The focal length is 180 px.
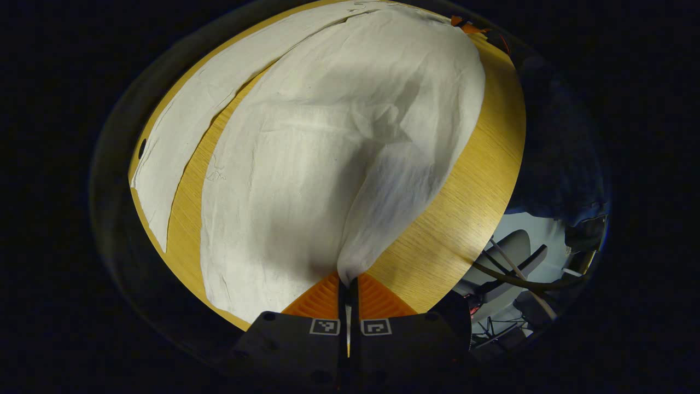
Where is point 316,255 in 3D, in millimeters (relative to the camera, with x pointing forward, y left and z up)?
(137, 27, -52)

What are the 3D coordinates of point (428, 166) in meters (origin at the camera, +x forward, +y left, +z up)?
(0.124, -0.061, 0.030)

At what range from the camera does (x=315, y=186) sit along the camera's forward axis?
5.24 inches

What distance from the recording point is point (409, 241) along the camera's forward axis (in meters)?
0.13

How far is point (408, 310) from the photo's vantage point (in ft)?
0.24

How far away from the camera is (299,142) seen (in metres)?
0.13

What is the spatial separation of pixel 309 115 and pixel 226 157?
3.74 inches

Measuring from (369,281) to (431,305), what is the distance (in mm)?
94

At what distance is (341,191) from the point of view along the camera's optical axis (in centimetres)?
13.2

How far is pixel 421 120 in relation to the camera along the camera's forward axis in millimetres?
121

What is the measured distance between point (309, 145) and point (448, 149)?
11.4cm

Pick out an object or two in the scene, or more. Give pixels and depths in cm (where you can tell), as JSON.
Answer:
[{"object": "chair", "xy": [514, 262]}, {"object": "trousers", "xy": [306, 164], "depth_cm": 13.2}, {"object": "table", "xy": [470, 180], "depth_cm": 12.8}]

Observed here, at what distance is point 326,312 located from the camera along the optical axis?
2.97 inches

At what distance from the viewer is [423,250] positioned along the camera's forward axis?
13.4cm

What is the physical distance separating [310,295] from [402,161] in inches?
4.88
